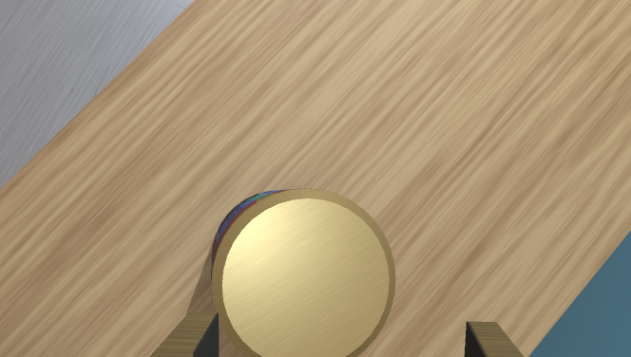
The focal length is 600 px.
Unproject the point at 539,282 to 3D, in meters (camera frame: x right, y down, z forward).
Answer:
(0.139, 0.065, 0.371)

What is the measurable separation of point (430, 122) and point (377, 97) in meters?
0.04

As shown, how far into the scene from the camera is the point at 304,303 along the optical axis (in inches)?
9.25

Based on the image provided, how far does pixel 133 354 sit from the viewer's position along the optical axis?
32.9 cm

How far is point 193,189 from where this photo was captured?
1.106ft

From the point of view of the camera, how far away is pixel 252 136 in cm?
34.3

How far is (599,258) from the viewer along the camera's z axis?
37.8 centimetres

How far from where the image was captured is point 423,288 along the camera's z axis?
0.36 metres

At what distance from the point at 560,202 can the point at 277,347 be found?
8.86 inches

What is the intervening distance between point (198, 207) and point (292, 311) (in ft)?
0.40

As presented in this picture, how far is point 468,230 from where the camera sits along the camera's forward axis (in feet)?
1.19

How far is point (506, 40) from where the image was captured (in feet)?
1.22

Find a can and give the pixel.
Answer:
(301, 279)

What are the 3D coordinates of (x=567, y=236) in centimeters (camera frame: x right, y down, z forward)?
(15.8, 3.7, 37.5)

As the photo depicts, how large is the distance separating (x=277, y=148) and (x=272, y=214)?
0.12 metres
